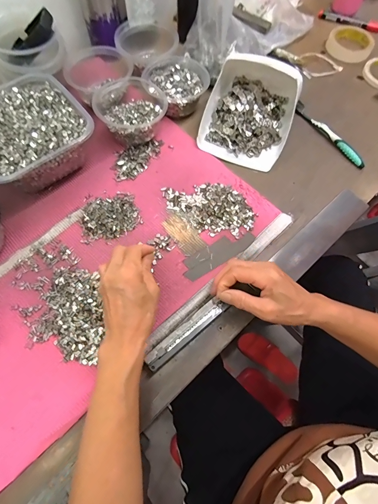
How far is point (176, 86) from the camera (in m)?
0.50
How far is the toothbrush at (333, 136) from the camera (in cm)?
51.9
